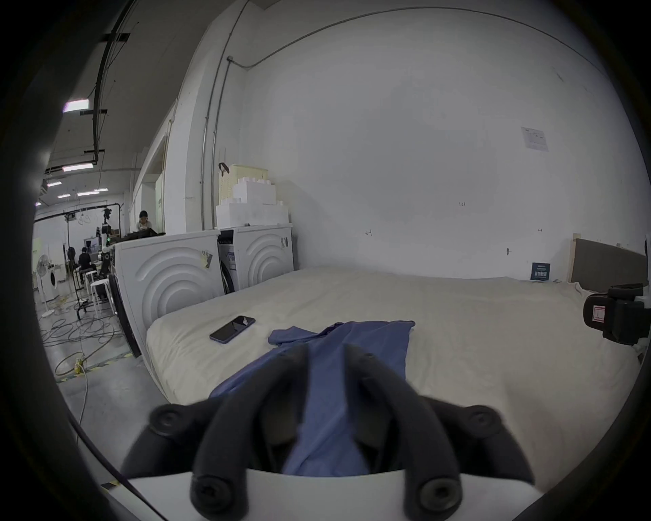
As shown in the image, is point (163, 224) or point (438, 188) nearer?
point (438, 188)

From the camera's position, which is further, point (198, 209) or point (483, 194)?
point (198, 209)

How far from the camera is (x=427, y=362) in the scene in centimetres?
37.5

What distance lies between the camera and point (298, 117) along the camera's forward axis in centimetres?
141.9

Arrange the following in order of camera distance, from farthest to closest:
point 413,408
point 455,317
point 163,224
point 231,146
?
point 163,224
point 231,146
point 455,317
point 413,408

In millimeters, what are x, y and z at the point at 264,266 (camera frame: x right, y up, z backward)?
(-414, -37, -1253)

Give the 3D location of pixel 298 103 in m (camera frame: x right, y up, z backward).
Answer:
(-0.253, 1.462, -1.384)

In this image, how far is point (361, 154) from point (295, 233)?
33.40 inches

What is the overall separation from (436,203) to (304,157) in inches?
42.99

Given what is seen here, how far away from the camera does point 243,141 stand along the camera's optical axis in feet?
5.884

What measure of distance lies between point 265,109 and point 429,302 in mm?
2261

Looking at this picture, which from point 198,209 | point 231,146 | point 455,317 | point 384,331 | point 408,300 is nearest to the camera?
point 384,331

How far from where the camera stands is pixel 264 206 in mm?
1292

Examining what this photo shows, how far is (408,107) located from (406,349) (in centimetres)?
147.4

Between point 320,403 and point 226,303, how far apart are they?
24.64 inches

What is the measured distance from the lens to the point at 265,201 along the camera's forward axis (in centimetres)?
129.8

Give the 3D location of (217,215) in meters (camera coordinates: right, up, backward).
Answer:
(-0.693, 0.291, -1.087)

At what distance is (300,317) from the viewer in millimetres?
643

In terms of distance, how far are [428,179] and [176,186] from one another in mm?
2266

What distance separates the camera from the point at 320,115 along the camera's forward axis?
4.329 feet

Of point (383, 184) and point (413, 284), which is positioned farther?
point (383, 184)

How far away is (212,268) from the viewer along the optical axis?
2.986 ft

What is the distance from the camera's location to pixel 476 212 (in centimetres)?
94.1
